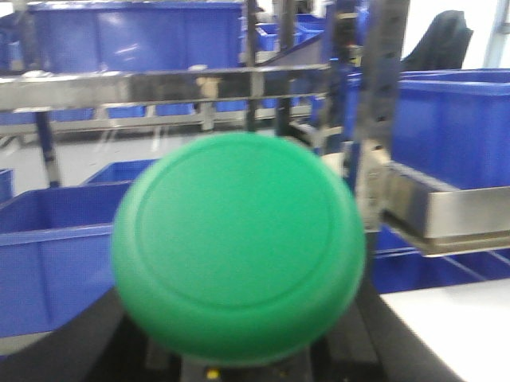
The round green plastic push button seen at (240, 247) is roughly 5 cm across.
